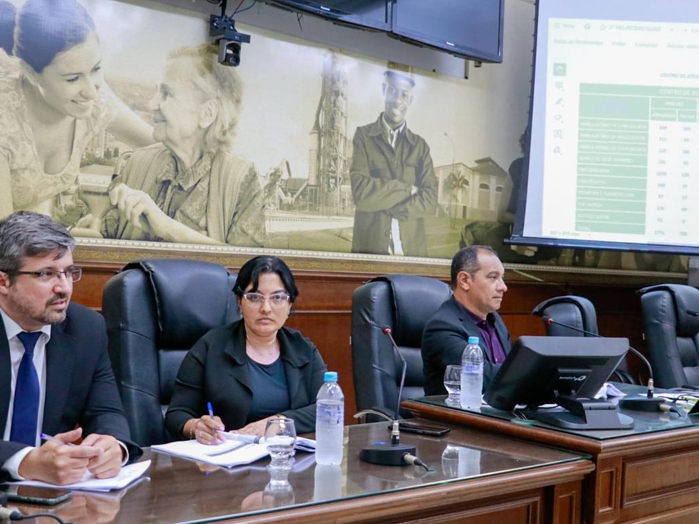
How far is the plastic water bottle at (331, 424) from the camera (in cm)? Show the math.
Opposite edges: (331, 371), (328, 466)
Physical size ≈ 20.6 cm
Apparent size = √((331 - 328)² + (466 - 371)²) = 95 px
Focal length ≈ 820 px
Distance from the camera = focal length · physical size / apparent size = 820 · 20.6 / 95 = 177.8 cm
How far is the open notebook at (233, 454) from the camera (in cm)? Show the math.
Opposite edges: (151, 449), (315, 445)
Physical size ≈ 37.1 cm
Apparent size = √((315 - 151)² + (449 - 445)²) = 164 px
Distance from the camera = focal length · physical size / apparent size = 820 · 37.1 / 164 = 185.5 cm
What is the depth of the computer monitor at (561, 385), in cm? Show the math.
Opposite edges: (484, 399), (614, 402)
Physical size ≈ 34.6 cm
Apparent size = √((614 - 484)² + (402 - 399)²) = 130 px
Distance from the camera = focal length · physical size / apparent size = 820 · 34.6 / 130 = 218.2 cm
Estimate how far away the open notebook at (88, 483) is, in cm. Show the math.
Opposite edges: (7, 483), (150, 460)
Physical size ≈ 27.1 cm
Apparent size = √((150 - 7)² + (483 - 460)²) = 145 px
Distance from the camera = focal length · physical size / apparent size = 820 · 27.1 / 145 = 153.3 cm
